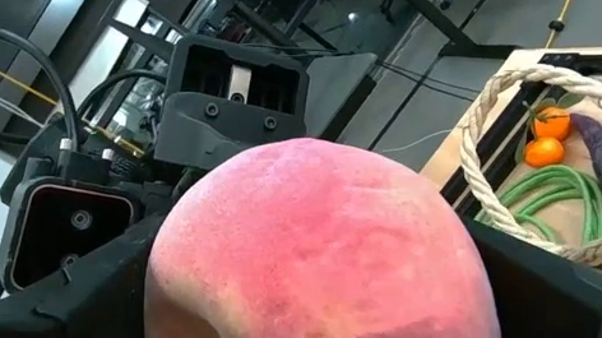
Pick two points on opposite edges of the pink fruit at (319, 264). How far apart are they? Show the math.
Actual span ≈ 6.1 cm
Endpoints: (149, 264), (481, 264)
Apparent span = 481 − 149 = 332 px
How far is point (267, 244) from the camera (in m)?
0.073
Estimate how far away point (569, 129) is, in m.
0.512
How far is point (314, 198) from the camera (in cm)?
7.7
